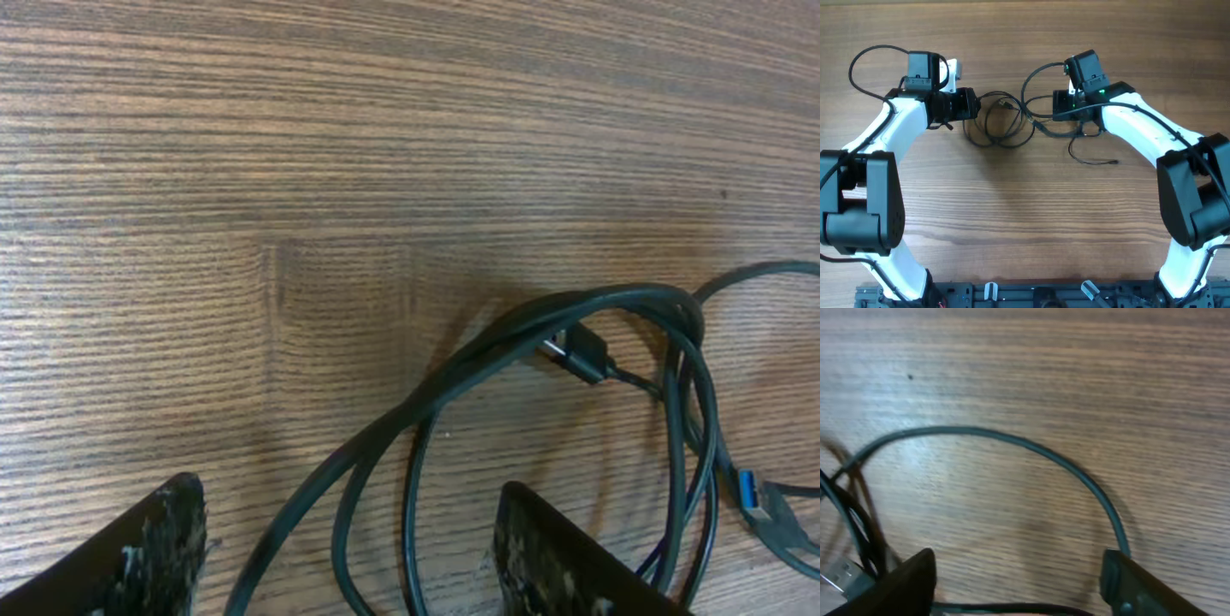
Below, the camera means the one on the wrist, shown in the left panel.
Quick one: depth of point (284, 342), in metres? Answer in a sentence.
Along the camera's viewing axis, point (284, 342) is 0.134 m out.
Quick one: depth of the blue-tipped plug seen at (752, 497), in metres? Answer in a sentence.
Along the camera's viewing axis, the blue-tipped plug seen at (752, 497) is 0.205 m out.
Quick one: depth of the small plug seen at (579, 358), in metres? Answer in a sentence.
Along the camera's viewing axis, the small plug seen at (579, 358) is 0.165 m out.
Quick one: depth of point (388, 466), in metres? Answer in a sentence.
Along the camera's viewing axis, point (388, 466) is 0.148 m out.
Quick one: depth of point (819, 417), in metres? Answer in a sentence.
Along the camera's viewing axis, point (819, 417) is 0.232 m out.
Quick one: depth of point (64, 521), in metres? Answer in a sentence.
Along the camera's viewing axis, point (64, 521) is 0.113 m out.
